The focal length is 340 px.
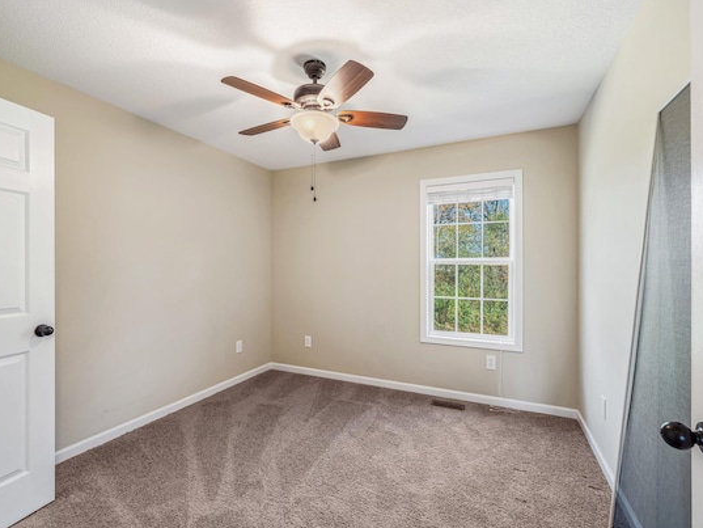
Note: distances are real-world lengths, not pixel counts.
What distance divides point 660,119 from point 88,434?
11.8ft

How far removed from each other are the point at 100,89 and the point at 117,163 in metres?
0.48

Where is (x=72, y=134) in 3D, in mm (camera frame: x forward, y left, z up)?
(2166, 1829, 847)

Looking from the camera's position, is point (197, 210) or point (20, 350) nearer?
point (20, 350)

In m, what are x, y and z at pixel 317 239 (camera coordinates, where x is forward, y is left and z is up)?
(3.82, 0.39, 0.28)

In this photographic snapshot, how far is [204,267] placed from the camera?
10.4ft

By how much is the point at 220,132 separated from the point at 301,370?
8.56ft

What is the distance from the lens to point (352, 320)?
365cm

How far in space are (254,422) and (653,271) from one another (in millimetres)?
2668

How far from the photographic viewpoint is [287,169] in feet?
13.0

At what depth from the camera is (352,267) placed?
12.0ft

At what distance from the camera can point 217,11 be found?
5.01ft

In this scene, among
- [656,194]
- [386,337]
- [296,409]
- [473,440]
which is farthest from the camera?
[386,337]

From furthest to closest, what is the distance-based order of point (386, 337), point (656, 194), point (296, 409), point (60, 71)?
point (386, 337) > point (296, 409) > point (60, 71) > point (656, 194)

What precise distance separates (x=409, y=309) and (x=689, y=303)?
2.30 metres

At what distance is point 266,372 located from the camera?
12.7 ft

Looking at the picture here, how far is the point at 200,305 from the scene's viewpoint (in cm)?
312

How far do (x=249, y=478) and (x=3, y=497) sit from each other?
1146 millimetres

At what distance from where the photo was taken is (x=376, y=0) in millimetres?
1481

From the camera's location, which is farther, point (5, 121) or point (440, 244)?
point (440, 244)

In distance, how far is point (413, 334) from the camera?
133 inches

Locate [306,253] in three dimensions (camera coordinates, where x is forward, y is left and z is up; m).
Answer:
(3.88, 0.52, 0.12)

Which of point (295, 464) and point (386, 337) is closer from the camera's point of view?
point (295, 464)
